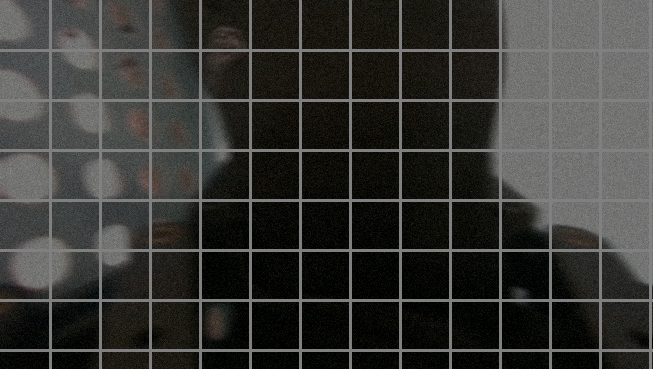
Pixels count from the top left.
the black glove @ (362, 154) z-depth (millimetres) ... 75
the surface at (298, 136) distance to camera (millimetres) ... 76
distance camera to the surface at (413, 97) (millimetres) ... 73
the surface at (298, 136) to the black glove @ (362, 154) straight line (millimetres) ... 15
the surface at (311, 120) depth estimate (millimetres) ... 75
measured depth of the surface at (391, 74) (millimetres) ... 74
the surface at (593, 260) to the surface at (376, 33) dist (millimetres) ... 65
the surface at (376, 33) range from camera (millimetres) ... 76
